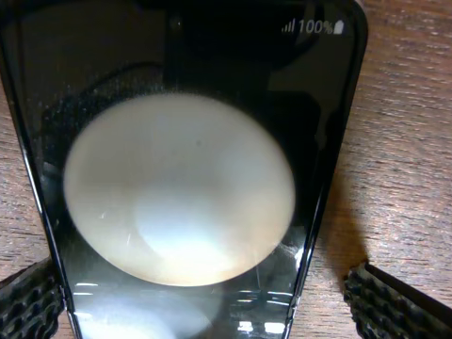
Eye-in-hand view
Prompt: If the gripper were to line up with the phone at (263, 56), would it shift left or right?
Response: Right.

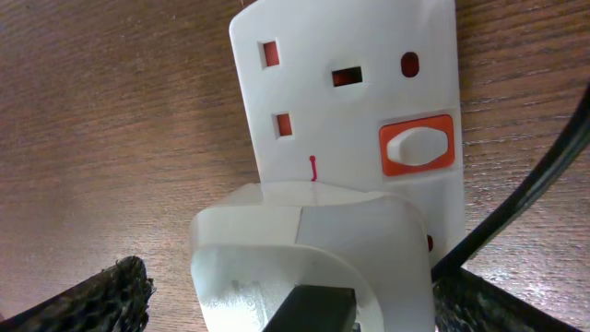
Prompt: If the gripper were to line up with the white adapter at (347, 61), would it shift left or right?
Response: Right.

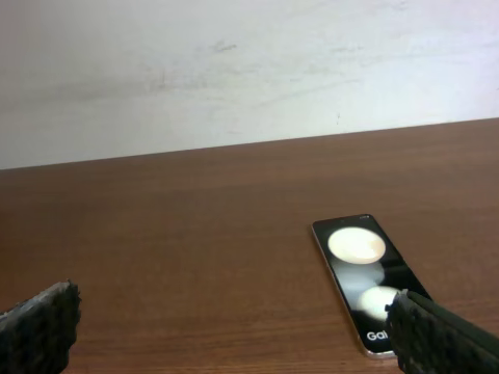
Prompt: If the gripper were to line up with the phone, would it shift left or right?
Response: Right.

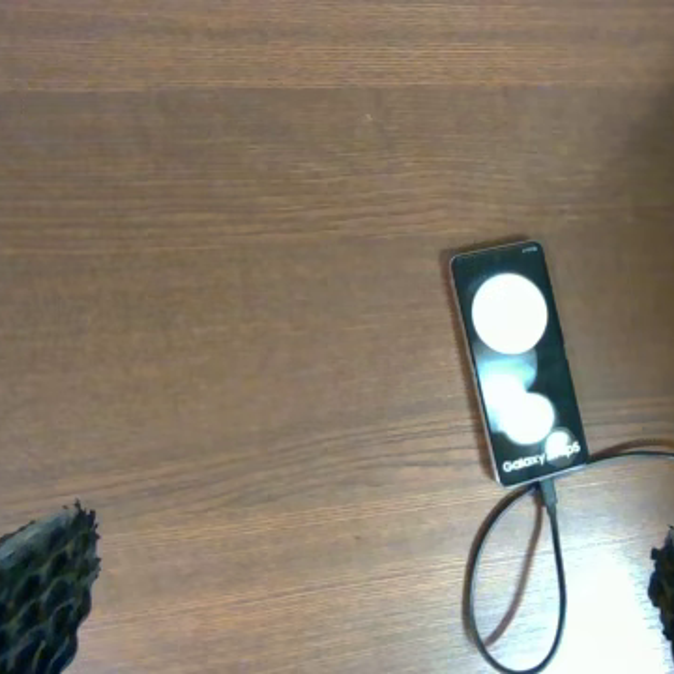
Prompt: If the gripper were to line up with the phone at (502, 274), would it shift left or right?
Response: Right.

